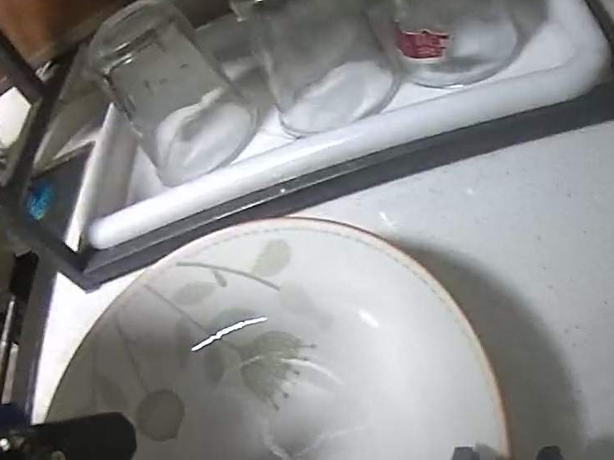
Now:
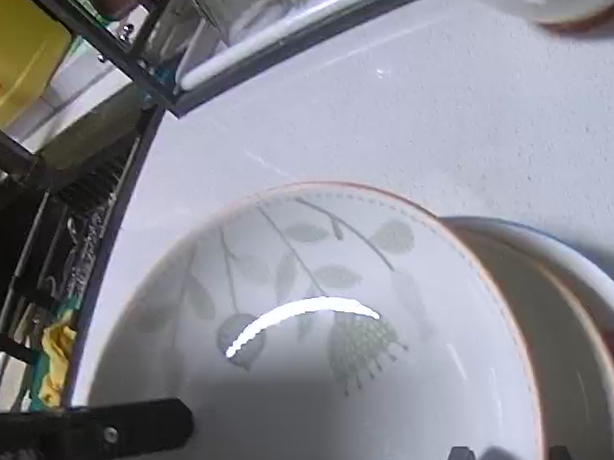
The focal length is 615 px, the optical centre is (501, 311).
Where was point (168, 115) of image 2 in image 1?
[64, 281]
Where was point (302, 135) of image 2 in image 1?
[378, 385]
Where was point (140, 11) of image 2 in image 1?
[13, 99]
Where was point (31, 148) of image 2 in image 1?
out of view
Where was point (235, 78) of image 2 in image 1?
[189, 236]
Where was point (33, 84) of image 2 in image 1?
out of view
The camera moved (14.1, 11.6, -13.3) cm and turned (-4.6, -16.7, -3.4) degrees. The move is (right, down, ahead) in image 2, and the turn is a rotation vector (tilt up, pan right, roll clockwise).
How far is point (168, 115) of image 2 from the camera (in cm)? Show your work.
Same point in image 1: (64, 281)
Lens distortion: too large to triangulate
Estimated depth ≈ 45.6 cm
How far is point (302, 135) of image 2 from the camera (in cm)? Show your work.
Same point in image 1: (378, 385)
Lens distortion: too large to triangulate
Estimated depth ≈ 35.1 cm
